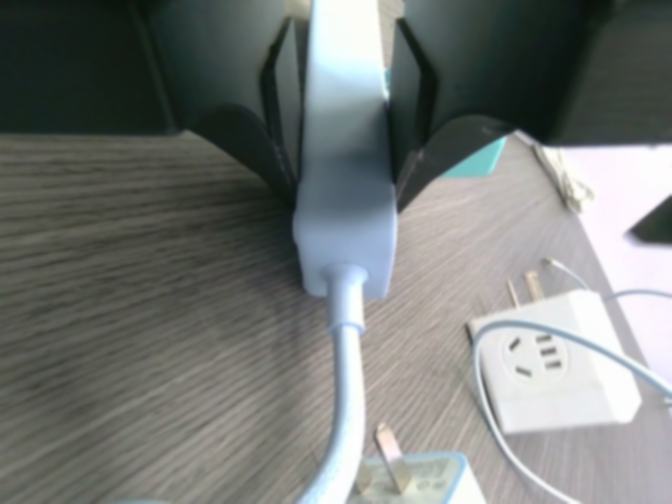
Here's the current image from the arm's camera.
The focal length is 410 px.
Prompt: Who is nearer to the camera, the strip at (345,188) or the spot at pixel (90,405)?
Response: The spot at pixel (90,405)

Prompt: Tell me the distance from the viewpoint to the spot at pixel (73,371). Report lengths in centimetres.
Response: 8.1 centimeters

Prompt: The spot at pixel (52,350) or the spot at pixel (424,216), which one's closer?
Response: The spot at pixel (52,350)

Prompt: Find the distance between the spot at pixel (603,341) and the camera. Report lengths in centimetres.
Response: 19.4 centimeters

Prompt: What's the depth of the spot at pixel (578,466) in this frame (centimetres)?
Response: 28.1 centimeters

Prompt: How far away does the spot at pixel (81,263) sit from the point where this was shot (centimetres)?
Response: 8.9 centimeters

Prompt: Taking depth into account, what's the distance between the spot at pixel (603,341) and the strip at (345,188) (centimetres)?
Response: 16.2 centimeters

